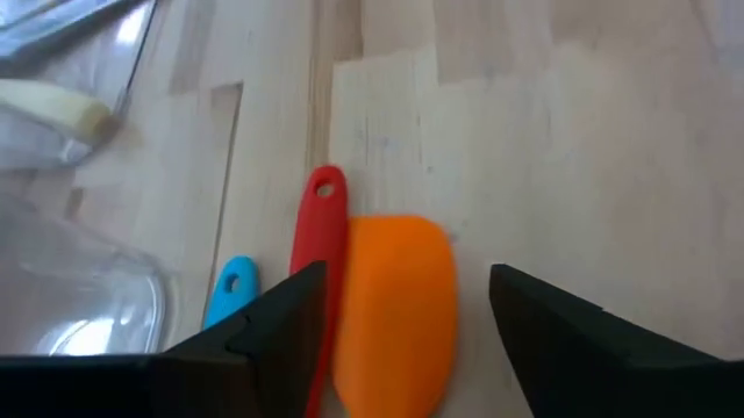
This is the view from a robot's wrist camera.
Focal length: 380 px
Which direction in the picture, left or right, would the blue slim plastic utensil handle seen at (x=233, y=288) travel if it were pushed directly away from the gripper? Left
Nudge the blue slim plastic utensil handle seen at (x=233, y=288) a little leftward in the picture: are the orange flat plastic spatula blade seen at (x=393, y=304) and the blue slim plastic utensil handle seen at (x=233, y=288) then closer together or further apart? Further apart
